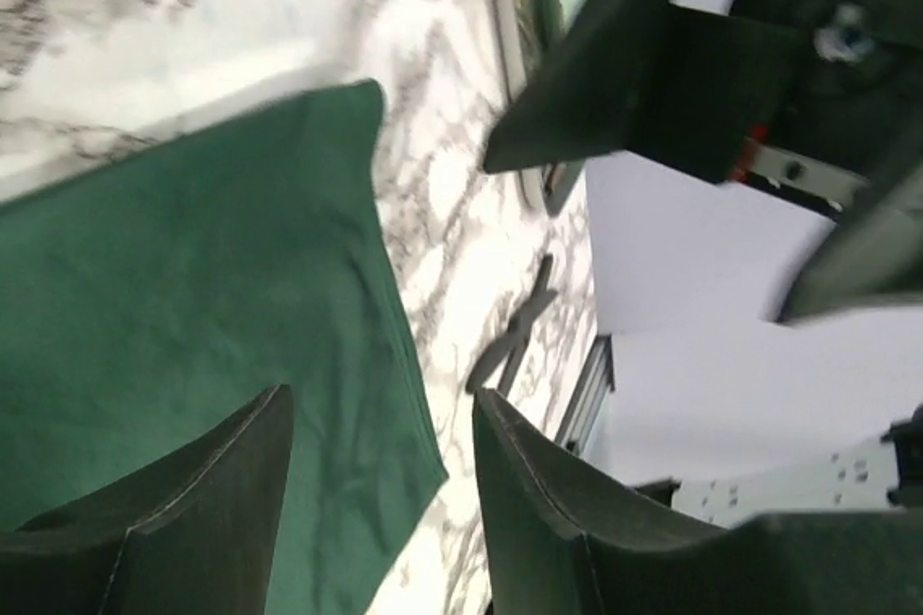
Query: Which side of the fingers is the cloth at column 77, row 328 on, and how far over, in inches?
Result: left 3.5 in
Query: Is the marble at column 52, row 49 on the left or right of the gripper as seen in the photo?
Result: left
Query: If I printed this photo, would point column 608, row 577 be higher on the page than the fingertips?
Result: no
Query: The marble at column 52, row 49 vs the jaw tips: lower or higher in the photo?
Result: higher
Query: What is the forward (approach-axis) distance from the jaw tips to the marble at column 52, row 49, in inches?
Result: 3.5 in
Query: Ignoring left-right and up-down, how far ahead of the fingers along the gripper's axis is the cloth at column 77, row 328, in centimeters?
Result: 3.5 cm
